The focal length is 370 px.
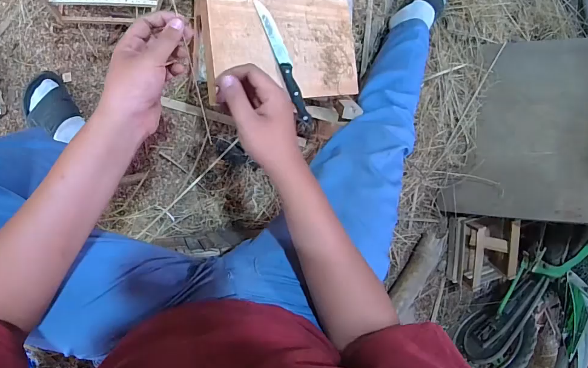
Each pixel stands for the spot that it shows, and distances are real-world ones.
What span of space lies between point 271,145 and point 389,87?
426 millimetres

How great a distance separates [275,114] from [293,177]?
7.4cm

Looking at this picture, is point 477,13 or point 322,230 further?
point 477,13

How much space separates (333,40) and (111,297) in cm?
55.9

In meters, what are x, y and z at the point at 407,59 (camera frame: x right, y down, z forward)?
(0.273, -0.273, 0.804)

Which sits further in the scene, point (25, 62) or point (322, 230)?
point (25, 62)

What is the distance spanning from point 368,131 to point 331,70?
129 mm

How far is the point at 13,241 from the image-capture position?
0.821 feet

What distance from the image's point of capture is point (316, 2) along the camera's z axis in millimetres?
627

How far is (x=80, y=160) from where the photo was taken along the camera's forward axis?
0.294 m

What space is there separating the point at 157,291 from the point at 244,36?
0.408 meters

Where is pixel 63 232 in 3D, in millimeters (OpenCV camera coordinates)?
(-202, 51, 286)

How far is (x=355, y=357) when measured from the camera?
38.6cm

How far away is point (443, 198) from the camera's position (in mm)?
1047

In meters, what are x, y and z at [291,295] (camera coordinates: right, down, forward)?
(0.002, 0.149, 0.484)

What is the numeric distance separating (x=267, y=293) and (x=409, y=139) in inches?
15.64

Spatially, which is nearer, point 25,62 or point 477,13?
point 25,62

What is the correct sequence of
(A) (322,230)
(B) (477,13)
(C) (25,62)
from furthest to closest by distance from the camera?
(B) (477,13) > (C) (25,62) > (A) (322,230)

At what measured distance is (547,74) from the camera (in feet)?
2.974

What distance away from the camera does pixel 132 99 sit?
32.0 cm

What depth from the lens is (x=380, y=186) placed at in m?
0.619

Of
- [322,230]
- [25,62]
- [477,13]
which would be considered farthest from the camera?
[477,13]

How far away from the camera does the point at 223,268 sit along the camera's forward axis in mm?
484
